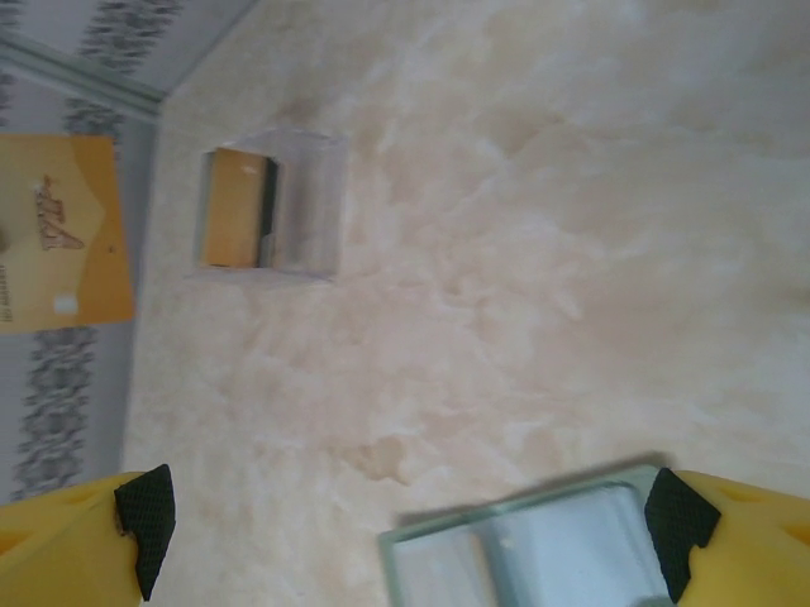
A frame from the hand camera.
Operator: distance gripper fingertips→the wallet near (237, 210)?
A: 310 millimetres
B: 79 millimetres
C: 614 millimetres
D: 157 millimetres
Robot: A: 310 millimetres
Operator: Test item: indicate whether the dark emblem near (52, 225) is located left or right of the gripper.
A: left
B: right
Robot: A: left
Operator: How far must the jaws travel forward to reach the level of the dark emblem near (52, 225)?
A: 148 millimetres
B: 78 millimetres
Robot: A: 148 millimetres
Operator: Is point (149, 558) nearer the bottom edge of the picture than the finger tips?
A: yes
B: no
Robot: A: yes
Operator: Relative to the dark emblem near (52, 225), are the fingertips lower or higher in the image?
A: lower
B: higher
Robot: A: lower
